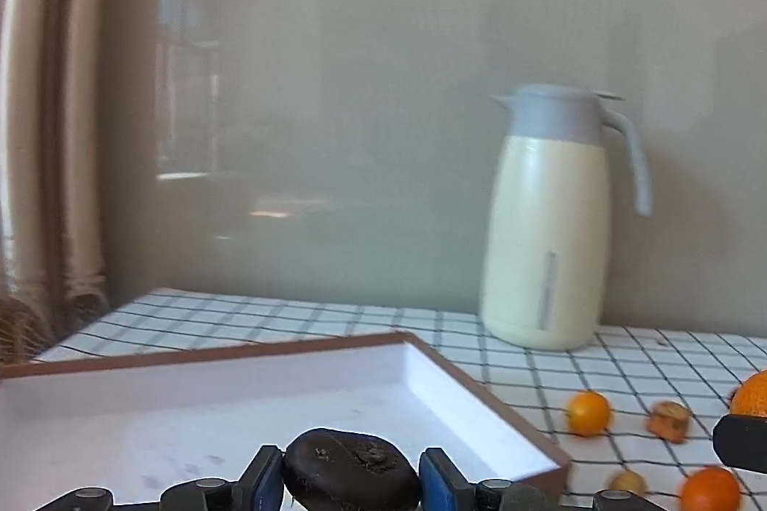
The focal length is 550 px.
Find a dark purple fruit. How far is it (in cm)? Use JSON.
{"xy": [355, 481], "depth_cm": 13.2}
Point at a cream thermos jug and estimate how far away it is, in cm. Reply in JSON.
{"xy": [549, 238], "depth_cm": 51.4}
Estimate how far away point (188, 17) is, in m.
0.635
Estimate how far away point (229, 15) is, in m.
0.628
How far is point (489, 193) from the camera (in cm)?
64.4
